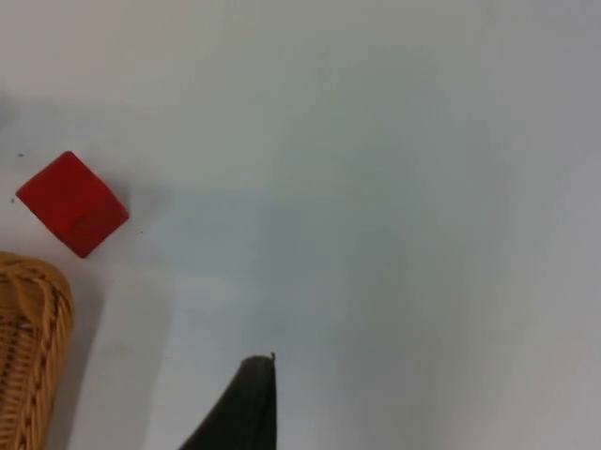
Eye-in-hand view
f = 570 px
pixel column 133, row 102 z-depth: 492mm
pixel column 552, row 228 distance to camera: 444mm
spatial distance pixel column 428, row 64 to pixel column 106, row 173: 290mm
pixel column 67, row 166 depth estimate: 415mm
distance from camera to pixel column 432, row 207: 452mm
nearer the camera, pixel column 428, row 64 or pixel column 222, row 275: Pixel column 222, row 275
